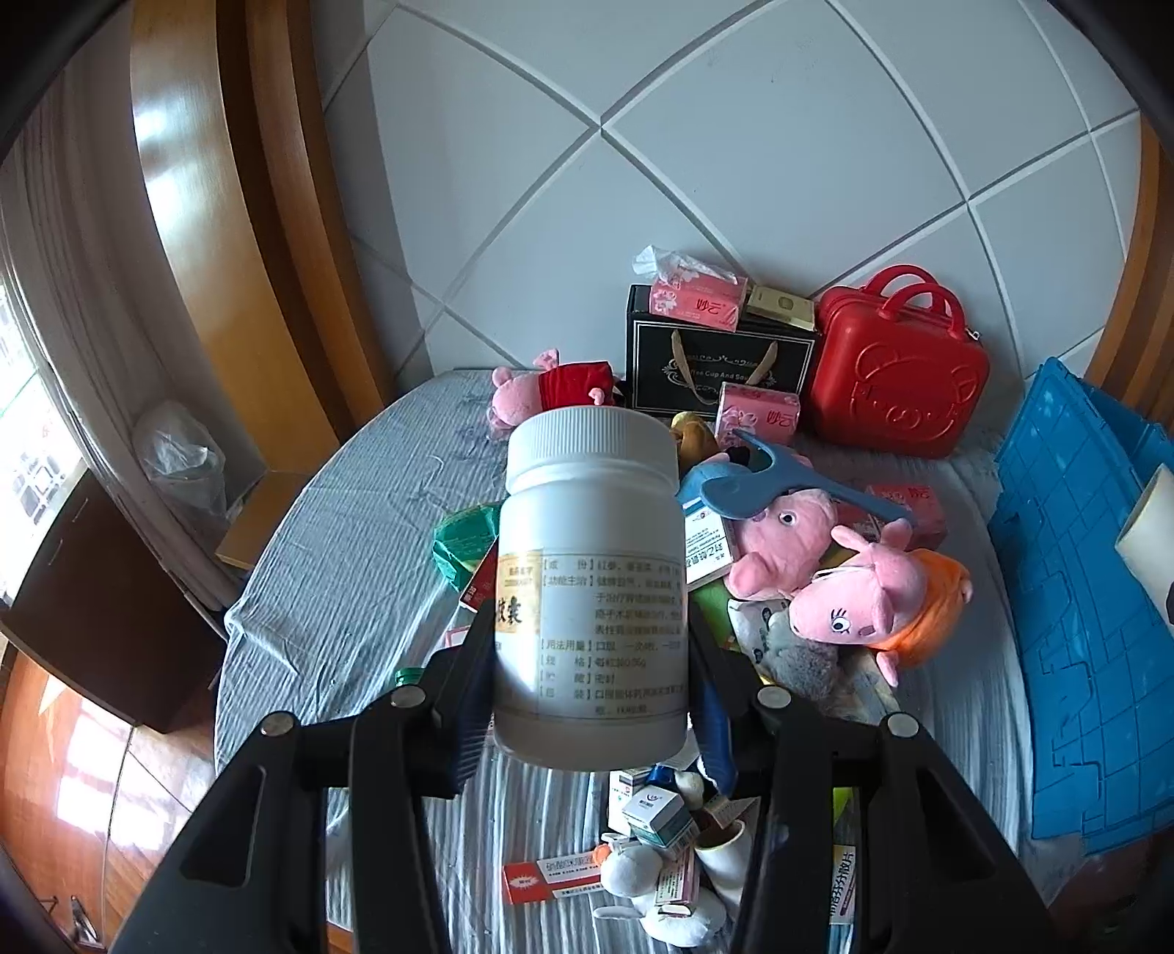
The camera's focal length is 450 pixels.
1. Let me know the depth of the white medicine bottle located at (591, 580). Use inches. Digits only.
3.5
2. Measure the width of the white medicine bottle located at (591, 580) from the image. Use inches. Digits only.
1.7
